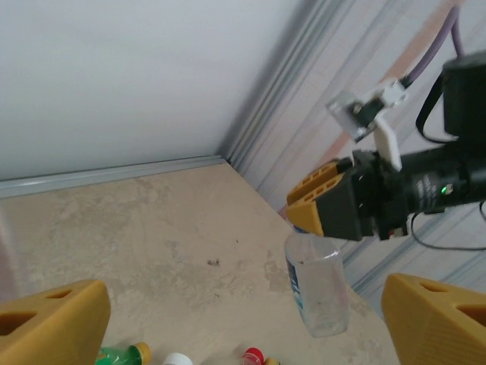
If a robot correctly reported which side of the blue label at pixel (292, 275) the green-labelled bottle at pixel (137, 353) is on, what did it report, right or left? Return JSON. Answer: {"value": "left"}
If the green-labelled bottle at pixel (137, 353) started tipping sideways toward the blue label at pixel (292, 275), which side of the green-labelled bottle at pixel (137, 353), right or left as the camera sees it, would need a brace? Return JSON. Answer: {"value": "right"}
